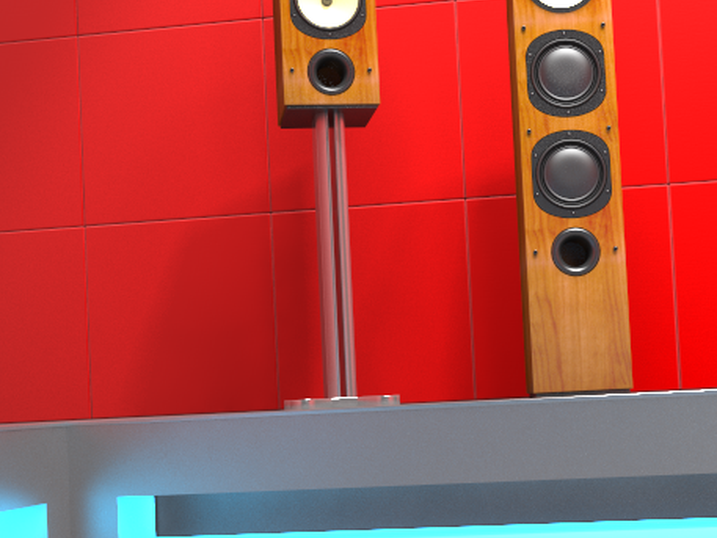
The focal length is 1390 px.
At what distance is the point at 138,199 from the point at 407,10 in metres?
0.84

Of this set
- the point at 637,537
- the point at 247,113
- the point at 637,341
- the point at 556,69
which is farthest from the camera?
the point at 247,113

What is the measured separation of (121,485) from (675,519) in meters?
1.09

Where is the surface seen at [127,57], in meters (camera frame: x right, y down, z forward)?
(-0.59, -0.55, 3.68)

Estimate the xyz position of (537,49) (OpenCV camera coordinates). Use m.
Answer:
(0.37, -0.45, 2.87)

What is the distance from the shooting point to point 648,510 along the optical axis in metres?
2.71

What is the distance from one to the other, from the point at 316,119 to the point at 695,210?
3.16 ft

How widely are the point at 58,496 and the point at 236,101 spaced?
1260mm

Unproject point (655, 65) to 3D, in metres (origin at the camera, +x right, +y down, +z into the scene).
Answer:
(0.72, -0.50, 3.37)

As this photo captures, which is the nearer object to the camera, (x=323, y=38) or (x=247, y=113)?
(x=323, y=38)

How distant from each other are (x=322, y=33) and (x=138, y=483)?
1.01m

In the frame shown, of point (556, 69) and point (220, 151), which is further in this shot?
point (220, 151)

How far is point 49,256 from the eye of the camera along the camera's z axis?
12.1 feet

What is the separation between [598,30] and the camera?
9.41 feet

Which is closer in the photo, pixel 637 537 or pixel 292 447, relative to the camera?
pixel 637 537

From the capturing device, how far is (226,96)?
3612 mm

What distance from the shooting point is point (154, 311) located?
11.8 feet

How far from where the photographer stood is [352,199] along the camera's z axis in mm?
3516

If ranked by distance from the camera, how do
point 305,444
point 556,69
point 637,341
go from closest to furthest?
point 305,444 < point 556,69 < point 637,341

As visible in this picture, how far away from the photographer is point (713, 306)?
3287mm

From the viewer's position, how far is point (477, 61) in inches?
137

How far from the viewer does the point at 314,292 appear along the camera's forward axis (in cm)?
352

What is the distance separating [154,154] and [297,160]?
1.25 ft
